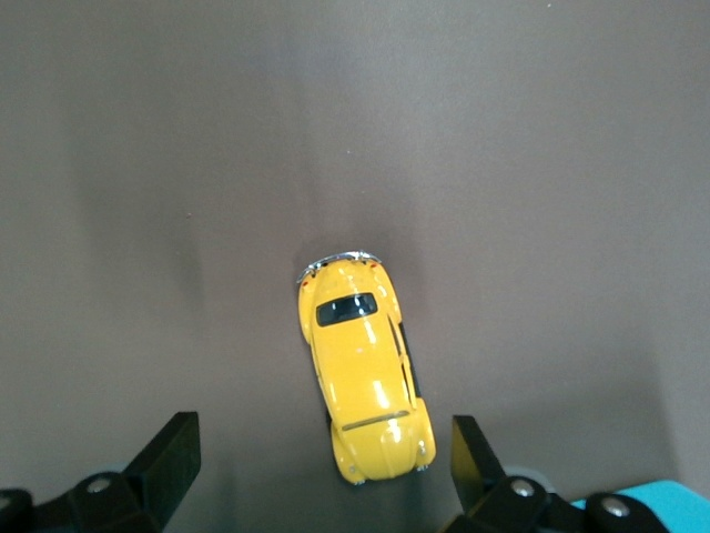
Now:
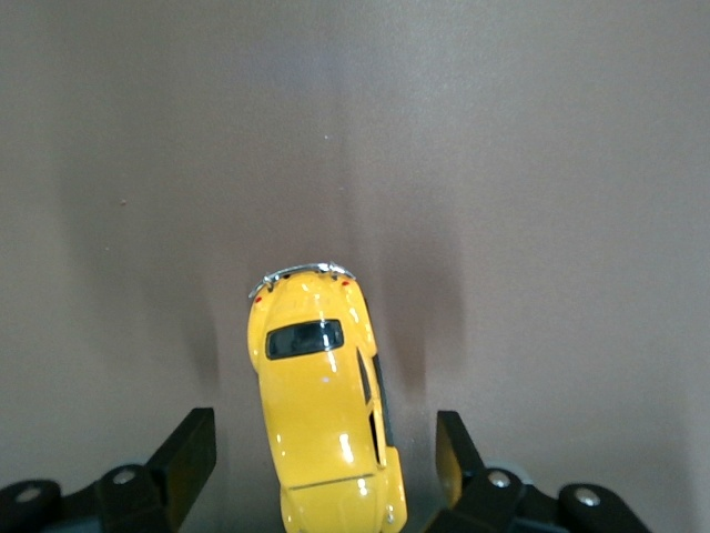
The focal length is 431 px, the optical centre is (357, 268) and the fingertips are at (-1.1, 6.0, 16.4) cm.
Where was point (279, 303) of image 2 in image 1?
[322, 285]
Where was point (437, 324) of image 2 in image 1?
[447, 295]
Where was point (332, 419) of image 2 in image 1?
[372, 369]
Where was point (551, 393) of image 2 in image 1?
[545, 346]
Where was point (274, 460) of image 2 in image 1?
[327, 405]
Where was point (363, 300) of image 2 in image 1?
[388, 279]
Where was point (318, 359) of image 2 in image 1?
[357, 323]
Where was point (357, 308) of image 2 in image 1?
[384, 285]
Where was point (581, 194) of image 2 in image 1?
[556, 183]
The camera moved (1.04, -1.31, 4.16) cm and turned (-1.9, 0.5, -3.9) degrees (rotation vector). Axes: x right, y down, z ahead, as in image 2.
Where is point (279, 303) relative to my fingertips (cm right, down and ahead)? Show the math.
In image 1: (322, 285)
Lens distortion: small
Corrected for the turn = (322, 285) rotated by (1.9, -0.5, 3.9) degrees = (318, 268)
Shift in x = 318 − 279 = 39 px
Pixels from centre = 318 − 357 = -39 px
Depth = (focal length × move right − pixels from centre × move ahead) ÷ shift = (431 × 1.04 − (-39) × 4.16) ÷ 39 = (448.24 − (-162.24)) ÷ 39 = 610.48 ÷ 39 = 15.7 cm
Right of the camera = (x − centre x) × depth ÷ focal length = (279 − 357) × 15.7 ÷ 431 = -2.8 cm
Down from the camera = (y − centre y) × depth ÷ focal length = (303 − 268) × 15.7 ÷ 431 = 1.3 cm
Offset = (right, down, depth) − fingertips = (-2.8, 1.3, 15.7) − (-1.1, 6.0, 16.4) = (-1.7, -4.7, -0.7) cm
Would the fingertips close on that exact spot? no
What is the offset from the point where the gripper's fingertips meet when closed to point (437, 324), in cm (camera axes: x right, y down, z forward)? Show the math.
In image 1: (447, 295)
Lens distortion: small
Corrected for the turn = (447, 295) rotated by (1.9, -0.5, 3.9) degrees = (441, 287)
Shift in y = 287 − 324 = -37 px
Pixels from centre = 287 − 268 = 19 px
Depth = (focal length × move down − pixels from centre × move ahead) ÷ shift = (431 × (-1.31) − 19 × 4.16) ÷ (-37) = (-564.61 − 79.04) ÷ (-37) = -643.65 ÷ (-37) = 17.4 cm
Right of the camera = (x − centre x) × depth ÷ focal length = (437 − 357) × 17.4 ÷ 431 = 3.2 cm
Down from the camera = (y − centre y) × depth ÷ focal length = (324 − 268) × 17.4 ÷ 431 = 2.3 cm
Offset = (right, down, depth) − fingertips = (3.2, 2.3, 17.4) − (-1.1, 6.0, 16.4) = (4.3, -3.7, 1.0) cm
Would the fingertips close on that exact spot? no
